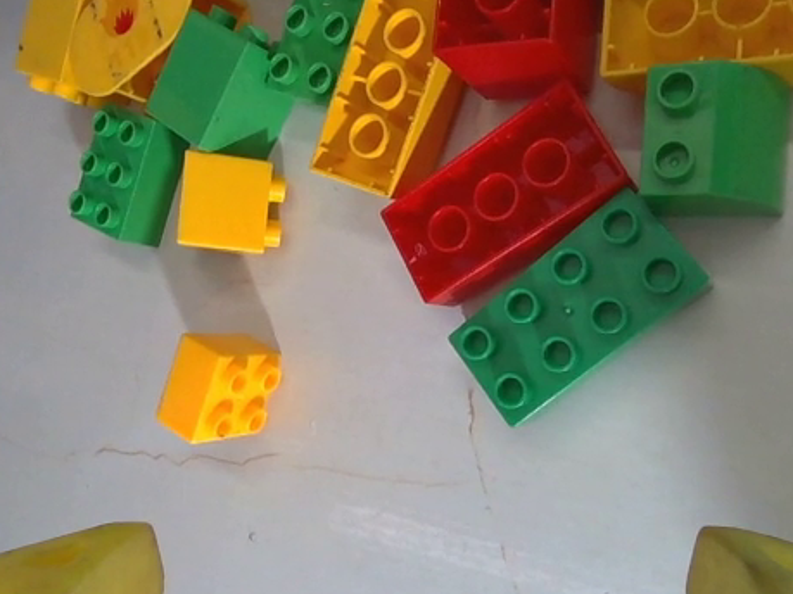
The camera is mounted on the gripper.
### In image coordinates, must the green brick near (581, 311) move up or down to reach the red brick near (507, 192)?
up

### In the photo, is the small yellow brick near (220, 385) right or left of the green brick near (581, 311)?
left

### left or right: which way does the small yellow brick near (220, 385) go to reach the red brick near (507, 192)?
right

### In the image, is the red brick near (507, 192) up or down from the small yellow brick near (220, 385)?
up

